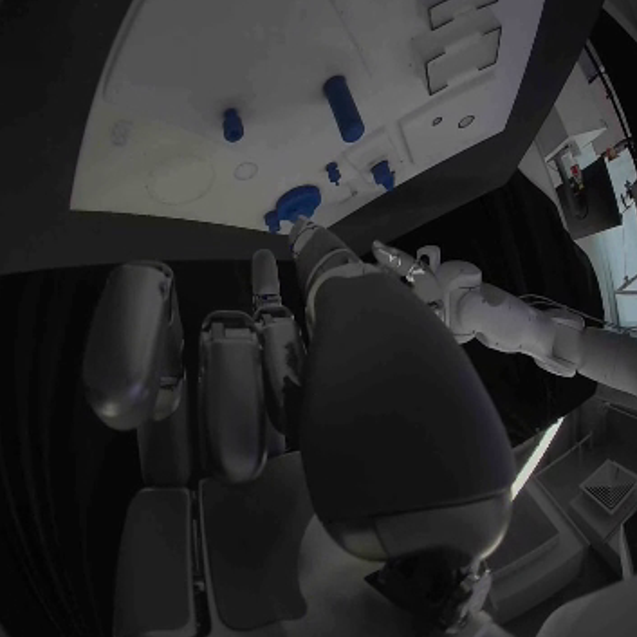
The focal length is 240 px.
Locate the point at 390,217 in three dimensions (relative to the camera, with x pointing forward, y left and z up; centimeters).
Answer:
(53.1, -16.9, 18.9)

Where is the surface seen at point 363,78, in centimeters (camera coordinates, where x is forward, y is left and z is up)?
(13.8, -3.2, 13.8)

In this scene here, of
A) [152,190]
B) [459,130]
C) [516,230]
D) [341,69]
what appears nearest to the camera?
[341,69]

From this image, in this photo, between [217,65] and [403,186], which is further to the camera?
[403,186]

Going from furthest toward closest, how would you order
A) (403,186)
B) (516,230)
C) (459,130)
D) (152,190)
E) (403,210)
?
(516,230) > (403,210) > (403,186) > (459,130) > (152,190)

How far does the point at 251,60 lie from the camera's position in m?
0.10

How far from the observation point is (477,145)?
0.31 m

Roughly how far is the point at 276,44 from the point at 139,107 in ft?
0.26

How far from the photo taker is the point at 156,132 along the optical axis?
12.4 cm

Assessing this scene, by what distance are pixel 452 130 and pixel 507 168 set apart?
392 mm

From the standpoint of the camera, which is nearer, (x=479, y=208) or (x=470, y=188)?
(x=470, y=188)

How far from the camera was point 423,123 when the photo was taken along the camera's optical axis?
218 millimetres

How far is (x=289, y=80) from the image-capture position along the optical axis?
12.2 cm

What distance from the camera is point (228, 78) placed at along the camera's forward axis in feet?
0.34

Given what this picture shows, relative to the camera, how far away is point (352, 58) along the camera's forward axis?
12.0 centimetres

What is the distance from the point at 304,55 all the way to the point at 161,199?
16.4 centimetres

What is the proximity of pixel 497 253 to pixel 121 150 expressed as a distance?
1.84m

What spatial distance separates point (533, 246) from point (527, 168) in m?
0.47

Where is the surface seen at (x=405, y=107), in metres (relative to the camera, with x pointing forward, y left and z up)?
(0.196, -0.087, 0.169)

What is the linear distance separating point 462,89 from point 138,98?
275mm

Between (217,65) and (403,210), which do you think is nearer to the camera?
(217,65)

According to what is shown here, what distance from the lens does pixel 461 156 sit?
33.5 cm

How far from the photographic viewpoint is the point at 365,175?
299mm
